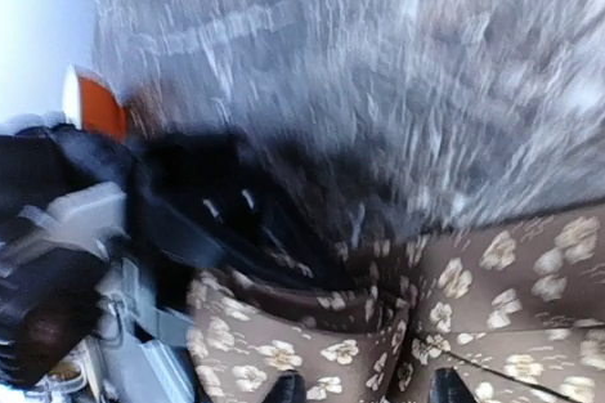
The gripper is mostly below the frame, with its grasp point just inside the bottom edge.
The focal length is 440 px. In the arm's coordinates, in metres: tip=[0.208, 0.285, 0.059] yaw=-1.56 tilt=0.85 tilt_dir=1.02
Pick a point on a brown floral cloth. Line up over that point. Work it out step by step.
Brown floral cloth: pixel (542, 307)
Where the gripper would land: (480, 325)
Error right in the image ≈ 0.020 m
Error up in the image ≈ 0.011 m
Image right, in the arm's axes = (cos(yaw), sin(yaw)) = (cos(-1.56), sin(-1.56)) = (0.011, -1.000)
Image up, in the arm's axes = (-sin(yaw), cos(yaw)) = (1.000, 0.011)
Move = error right × image right + error up × image up = 0.020 × (0.011, -1.000) + 0.011 × (1.000, 0.011) = (0.011, -0.020) m
New position = tip + move = (0.208, 0.285) + (0.011, -0.020) = (0.219, 0.265) m
Length of the move = √(0.011² + (-0.020)²) = 0.023 m
Lined up before moving (within 0.02 m)? 0.023 ≥ 0.02, so no
